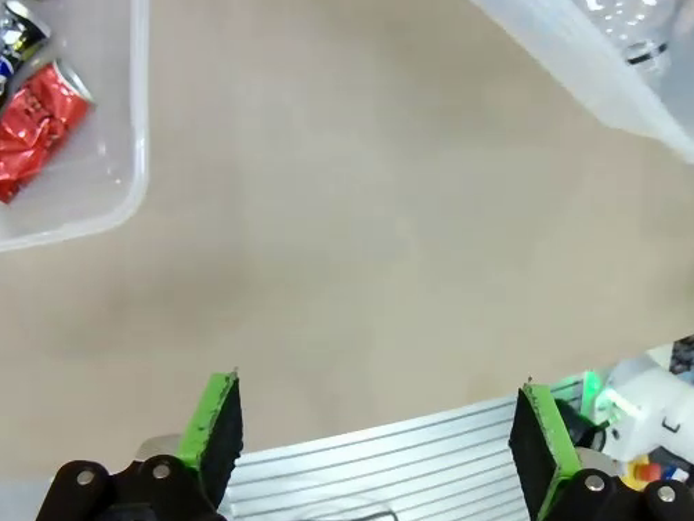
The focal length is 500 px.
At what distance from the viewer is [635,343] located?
0.59 metres

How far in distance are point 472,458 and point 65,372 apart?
0.60 meters

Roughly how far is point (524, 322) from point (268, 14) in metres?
0.41

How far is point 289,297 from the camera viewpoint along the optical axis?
0.45 m

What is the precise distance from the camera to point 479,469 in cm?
74.4

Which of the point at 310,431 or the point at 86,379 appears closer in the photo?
the point at 86,379

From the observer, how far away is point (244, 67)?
395mm

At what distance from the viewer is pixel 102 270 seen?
39.6cm

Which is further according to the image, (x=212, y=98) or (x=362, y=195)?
(x=362, y=195)

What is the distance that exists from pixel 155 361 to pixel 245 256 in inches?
5.00

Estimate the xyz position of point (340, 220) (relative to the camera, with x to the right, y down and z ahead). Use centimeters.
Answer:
(-0.6, -3.6, 44.6)

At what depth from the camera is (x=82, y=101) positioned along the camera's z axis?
326 millimetres

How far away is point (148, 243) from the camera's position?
403 millimetres

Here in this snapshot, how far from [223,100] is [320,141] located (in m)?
0.09

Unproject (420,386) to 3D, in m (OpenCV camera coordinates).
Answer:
(0.077, 0.131, 0.508)

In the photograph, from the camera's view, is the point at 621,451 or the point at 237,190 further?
the point at 621,451

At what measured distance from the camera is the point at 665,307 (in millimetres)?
600

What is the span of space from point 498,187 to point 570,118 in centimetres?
12.2

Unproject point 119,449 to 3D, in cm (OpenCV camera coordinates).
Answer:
(-22.2, 18.4, 43.1)

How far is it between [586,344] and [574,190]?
0.640 ft

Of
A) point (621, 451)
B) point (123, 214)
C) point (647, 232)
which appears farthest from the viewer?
point (621, 451)

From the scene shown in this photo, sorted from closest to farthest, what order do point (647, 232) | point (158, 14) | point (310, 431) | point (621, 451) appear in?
point (158, 14)
point (310, 431)
point (647, 232)
point (621, 451)

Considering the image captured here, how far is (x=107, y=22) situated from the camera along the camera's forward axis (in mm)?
354
